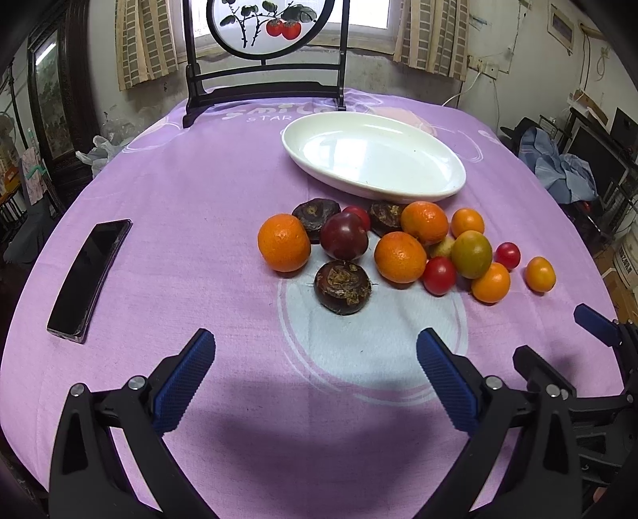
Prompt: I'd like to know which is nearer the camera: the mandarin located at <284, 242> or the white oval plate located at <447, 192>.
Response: The mandarin.

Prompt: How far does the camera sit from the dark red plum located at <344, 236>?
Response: 183 millimeters.

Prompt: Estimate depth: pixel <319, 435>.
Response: 125 millimeters.

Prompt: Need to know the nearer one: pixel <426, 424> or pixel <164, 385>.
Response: Pixel <164, 385>.

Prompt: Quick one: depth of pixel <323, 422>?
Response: 130 millimeters.

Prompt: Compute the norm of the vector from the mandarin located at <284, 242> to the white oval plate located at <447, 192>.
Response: 184 millimeters.

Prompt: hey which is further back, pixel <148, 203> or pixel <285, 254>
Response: Pixel <148, 203>.

